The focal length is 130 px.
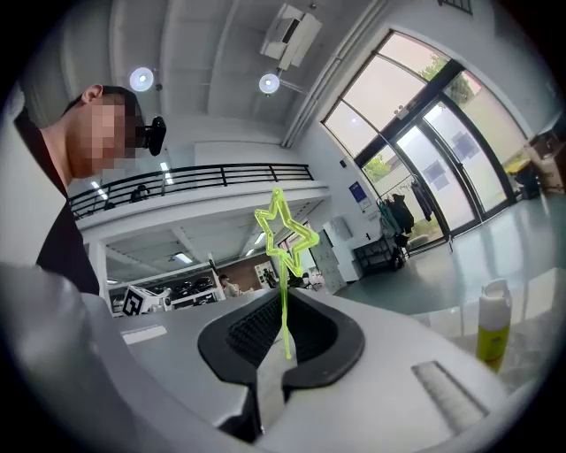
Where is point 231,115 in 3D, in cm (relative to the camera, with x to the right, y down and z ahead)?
(-176.0, -354.8, 353.1)

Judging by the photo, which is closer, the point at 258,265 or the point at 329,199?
the point at 329,199

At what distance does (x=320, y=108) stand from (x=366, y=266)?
451.2 centimetres

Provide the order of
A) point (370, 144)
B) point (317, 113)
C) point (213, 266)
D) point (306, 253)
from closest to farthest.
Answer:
point (213, 266) → point (370, 144) → point (317, 113) → point (306, 253)

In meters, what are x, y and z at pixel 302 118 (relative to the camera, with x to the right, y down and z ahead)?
(0.544, -3.150, 3.391)

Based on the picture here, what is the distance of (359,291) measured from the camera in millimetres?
2228

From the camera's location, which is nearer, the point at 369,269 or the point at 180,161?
the point at 369,269

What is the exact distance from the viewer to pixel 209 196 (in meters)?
2.166

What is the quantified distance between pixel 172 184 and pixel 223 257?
3.989m

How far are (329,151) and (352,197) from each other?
4.715 feet

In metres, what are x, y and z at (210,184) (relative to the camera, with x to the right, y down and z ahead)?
(-1.591, -0.825, 2.579)

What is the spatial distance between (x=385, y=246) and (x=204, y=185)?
407.4 cm

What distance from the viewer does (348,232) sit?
3.282 m

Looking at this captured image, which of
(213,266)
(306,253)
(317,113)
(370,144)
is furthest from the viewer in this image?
(306,253)

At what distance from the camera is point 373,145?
2.517 m

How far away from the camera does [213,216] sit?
7.338 ft

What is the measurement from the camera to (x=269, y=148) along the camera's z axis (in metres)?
4.004

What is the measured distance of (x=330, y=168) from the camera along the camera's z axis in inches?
135.95

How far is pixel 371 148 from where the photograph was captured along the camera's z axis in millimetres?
2571

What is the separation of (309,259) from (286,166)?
3.612 m

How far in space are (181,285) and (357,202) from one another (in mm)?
3935

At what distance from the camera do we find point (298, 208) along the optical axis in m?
4.473
